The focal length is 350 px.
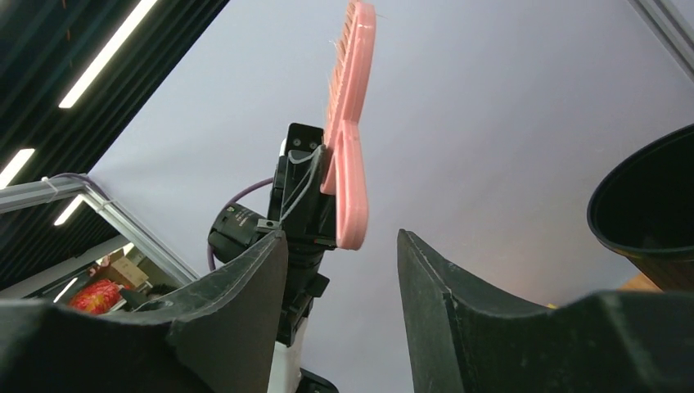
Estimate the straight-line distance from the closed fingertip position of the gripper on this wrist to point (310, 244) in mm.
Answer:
160

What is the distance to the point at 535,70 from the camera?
67.1 cm

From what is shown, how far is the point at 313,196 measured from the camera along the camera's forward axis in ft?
0.87

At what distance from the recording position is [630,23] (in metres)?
0.65

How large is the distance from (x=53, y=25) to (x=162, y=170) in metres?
2.62

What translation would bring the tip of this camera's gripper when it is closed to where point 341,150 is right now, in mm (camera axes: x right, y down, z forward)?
(5, -40, 23)

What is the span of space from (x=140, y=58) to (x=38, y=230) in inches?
78.12

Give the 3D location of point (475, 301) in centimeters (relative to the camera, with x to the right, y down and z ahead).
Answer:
(2.7, 2.2, 7.2)

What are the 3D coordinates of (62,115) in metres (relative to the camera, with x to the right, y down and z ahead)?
(-2.337, -0.662, 2.890)

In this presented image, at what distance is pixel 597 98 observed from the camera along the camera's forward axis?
26.64 inches

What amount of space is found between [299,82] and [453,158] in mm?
344

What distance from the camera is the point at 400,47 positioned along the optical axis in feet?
2.21

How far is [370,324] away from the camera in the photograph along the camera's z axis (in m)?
0.79

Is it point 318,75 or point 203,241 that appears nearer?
point 318,75

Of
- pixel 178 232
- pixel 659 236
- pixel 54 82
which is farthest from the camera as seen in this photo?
pixel 54 82

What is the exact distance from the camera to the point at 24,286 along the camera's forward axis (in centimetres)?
363.3

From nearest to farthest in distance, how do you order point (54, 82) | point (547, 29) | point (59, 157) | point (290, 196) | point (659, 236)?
1. point (290, 196)
2. point (659, 236)
3. point (547, 29)
4. point (54, 82)
5. point (59, 157)

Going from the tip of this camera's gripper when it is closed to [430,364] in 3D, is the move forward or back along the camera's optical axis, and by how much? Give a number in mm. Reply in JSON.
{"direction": "back", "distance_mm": 57}

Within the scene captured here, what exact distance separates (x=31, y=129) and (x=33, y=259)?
5.391ft

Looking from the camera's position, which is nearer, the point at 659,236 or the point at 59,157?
the point at 659,236

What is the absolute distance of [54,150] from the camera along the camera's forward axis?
9.917 ft

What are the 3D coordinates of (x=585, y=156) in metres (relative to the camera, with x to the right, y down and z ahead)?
(0.485, -0.076, 0.698)

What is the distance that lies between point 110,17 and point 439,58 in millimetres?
3075

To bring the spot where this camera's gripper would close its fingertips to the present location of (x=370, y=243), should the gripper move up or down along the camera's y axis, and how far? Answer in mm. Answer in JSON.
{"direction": "down", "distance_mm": 86}

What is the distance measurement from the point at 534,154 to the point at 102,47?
131.08 inches

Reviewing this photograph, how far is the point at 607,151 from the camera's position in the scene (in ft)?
2.28
